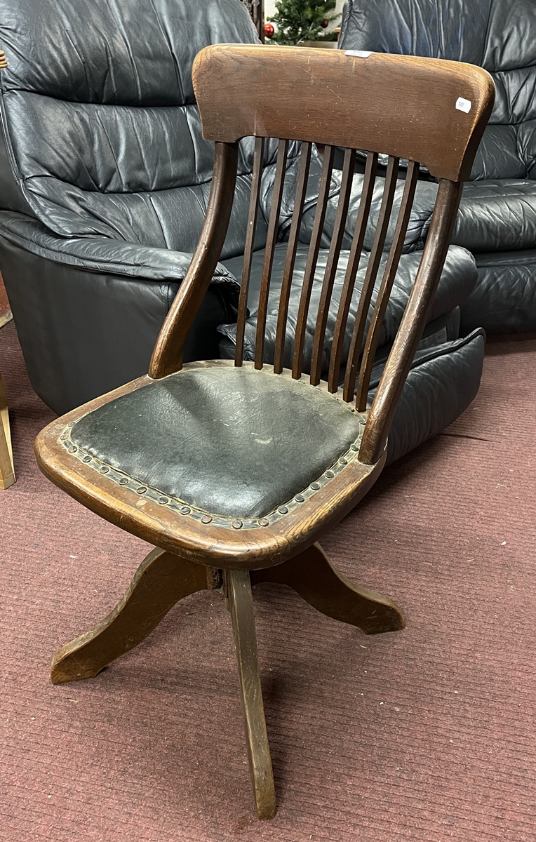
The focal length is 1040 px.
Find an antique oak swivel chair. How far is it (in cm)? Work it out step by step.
Position in the image: (260, 416)
Edge pixels: (260, 817), (378, 56)
Apparent span = √((378 − 260)² + (817 − 56)²) = 770 px
Physical span ≈ 91.4 cm
Depth = focal length × physical span ÷ apparent span = 1040 × 91.4 ÷ 770 = 123.4 cm
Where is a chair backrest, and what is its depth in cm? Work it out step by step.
Position in the image: (330, 122)
Edge pixels: (354, 55), (361, 455)
Apparent span = √((361 − 354)² + (455 − 55)²) = 400 px
Physical span ≈ 47.6 cm
Depth = focal length × physical span ÷ apparent span = 1040 × 47.6 ÷ 400 = 123.8 cm
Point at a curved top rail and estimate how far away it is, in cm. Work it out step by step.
Position in the image: (346, 102)
Edge pixels: (195, 81), (488, 117)
Apparent span = √((488 − 195)² + (117 − 81)²) = 295 px
Physical span ≈ 34.5 cm
Depth = focal length × physical span ÷ apparent span = 1040 × 34.5 ÷ 295 = 121.6 cm
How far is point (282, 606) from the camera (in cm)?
157.4
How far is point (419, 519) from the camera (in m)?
1.755
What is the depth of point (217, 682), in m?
1.435
